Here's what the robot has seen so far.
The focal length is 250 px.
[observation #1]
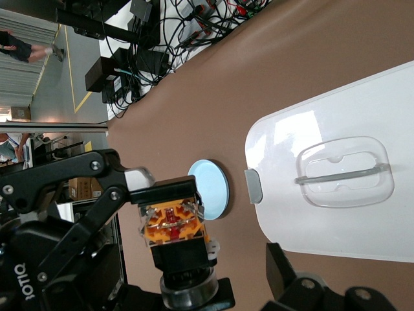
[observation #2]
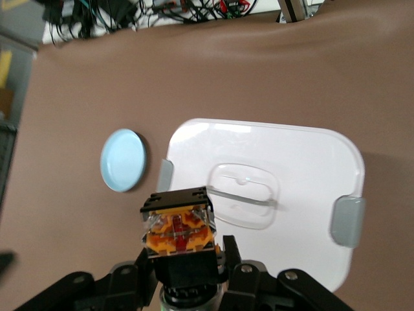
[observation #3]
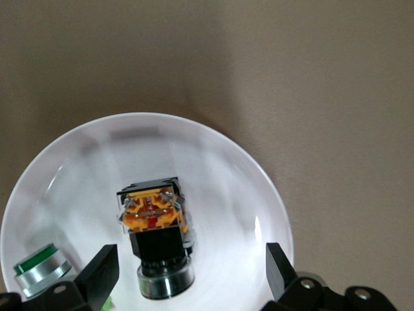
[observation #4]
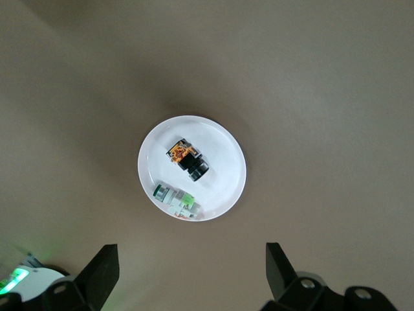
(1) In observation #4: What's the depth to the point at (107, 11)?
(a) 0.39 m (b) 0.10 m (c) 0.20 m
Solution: a
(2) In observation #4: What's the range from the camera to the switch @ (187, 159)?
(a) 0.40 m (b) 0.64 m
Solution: a
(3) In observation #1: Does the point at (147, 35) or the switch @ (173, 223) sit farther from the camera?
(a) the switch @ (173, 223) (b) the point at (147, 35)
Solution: b
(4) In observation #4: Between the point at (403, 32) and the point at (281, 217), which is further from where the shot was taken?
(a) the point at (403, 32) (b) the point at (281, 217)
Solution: b
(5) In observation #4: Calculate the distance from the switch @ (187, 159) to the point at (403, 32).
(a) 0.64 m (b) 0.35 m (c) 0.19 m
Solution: b
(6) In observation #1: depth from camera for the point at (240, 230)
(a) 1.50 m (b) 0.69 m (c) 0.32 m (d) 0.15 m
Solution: b
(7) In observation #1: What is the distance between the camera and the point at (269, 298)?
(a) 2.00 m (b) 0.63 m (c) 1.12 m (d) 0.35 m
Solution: b
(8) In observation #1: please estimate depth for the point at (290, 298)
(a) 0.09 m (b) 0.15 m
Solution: a
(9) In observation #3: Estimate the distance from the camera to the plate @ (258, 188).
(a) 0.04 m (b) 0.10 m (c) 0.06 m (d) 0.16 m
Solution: d
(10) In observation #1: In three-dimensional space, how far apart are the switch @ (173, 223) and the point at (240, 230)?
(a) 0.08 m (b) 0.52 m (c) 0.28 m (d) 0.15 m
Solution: b
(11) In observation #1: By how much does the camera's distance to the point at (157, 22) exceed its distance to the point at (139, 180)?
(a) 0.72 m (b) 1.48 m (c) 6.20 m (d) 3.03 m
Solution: a
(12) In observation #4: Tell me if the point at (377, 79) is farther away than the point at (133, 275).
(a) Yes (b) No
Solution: b
